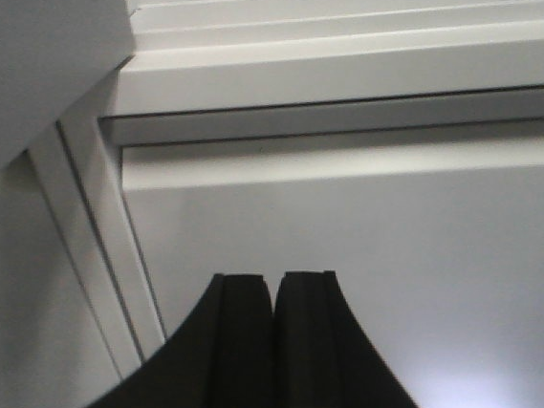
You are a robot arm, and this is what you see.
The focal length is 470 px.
- Estimate the camera's range to the point at (x=111, y=277).
A) 0.299 m
B) 0.166 m
C) 0.976 m
D) 0.540 m
- A
- How far does the camera sit from the point at (x=38, y=72)?
A) 0.104 m
B) 0.174 m
- B
- Tell me which of the point at (x=409, y=120) and the point at (x=246, y=254) sits nearer to the lens.
A) the point at (x=409, y=120)
B) the point at (x=246, y=254)
- A
- Please compute the straight-line distance between the point at (x=341, y=75) and the point at (x=277, y=155).
A) 0.105 m
B) 0.059 m
C) 0.187 m
D) 0.334 m
- B
- Give the 3D distance separating the point at (x=111, y=277) and the point at (x=38, y=72).
A) 0.090 m
B) 0.158 m
- B
- What depth does the camera see the point at (x=342, y=63) at?
A) 0.389 m
B) 1.233 m
C) 0.693 m
D) 0.218 m
- D
